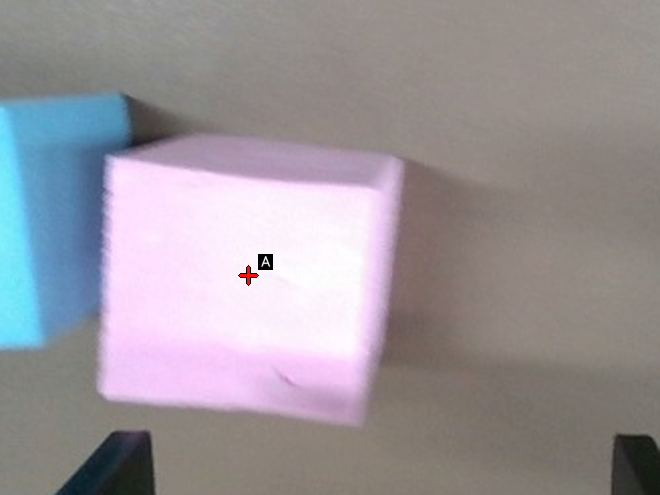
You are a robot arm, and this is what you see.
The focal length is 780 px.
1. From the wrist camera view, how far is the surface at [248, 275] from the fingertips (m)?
0.055
